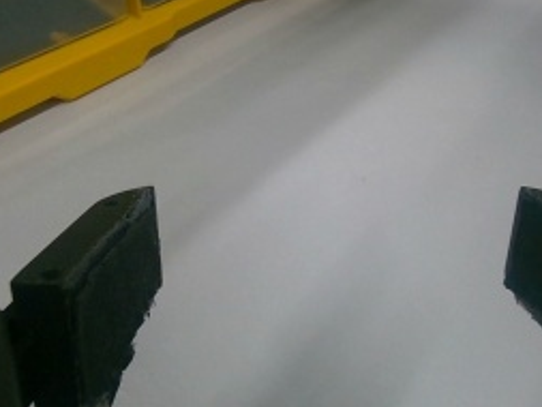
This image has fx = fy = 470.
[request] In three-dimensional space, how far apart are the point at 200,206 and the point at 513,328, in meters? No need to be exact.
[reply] ~0.15 m.
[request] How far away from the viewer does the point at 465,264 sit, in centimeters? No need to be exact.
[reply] ~22 cm.
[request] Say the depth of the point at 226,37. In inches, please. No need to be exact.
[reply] ~13 in.
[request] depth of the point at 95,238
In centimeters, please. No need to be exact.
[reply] ~7 cm.
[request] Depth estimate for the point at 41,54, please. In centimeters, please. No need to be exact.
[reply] ~25 cm.
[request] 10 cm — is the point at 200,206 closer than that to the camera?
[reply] Nope.
